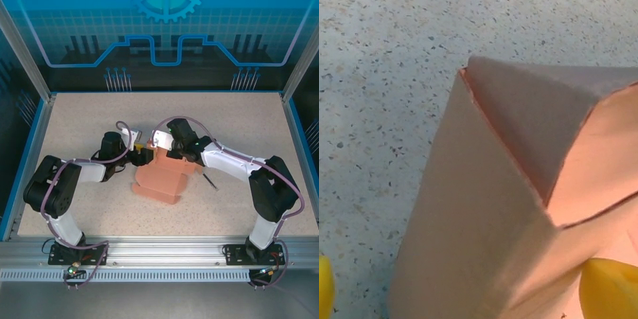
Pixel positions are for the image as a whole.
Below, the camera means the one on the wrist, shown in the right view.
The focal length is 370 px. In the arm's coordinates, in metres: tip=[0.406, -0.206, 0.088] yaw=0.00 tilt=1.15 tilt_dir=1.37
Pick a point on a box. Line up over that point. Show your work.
Box: pixel (507, 198)
Where the gripper would land: (455, 277)
Error right in the picture: about -0.005 m (measured in the arm's xy plane; from this camera angle, the point appears right of the landing spot)
Error up in the picture: about 0.005 m
Picture right, in the arm's axes = (cos(yaw), sin(yaw)) = (cos(0.00), sin(0.00)) = (1.000, 0.000)
Picture up, in the arm's axes = (-sin(yaw), cos(yaw)) = (0.000, 1.000)
Move = error right * picture right + error up * picture up = -0.005 * (1.000, 0.000) + 0.005 * (0.000, 1.000) = (-0.005, 0.005) m
Target = tip + move = (0.406, -0.206) + (-0.005, 0.005) = (0.401, -0.201) m
Length of the move = sqrt((-0.005)^2 + 0.005^2) = 0.007 m
Lined up before moving (within 0.02 m)? 0.007 < 0.02, so yes
